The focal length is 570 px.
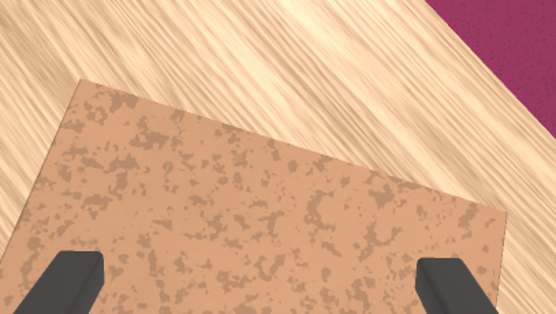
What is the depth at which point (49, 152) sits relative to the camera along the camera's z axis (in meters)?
0.179

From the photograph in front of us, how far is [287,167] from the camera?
191 millimetres

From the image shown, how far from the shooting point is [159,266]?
0.175m

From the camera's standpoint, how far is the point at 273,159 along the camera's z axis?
0.625 feet

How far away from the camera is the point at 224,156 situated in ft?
0.616

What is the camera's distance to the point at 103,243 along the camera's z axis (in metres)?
0.174

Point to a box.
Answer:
(241, 286)

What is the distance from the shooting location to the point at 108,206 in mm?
177
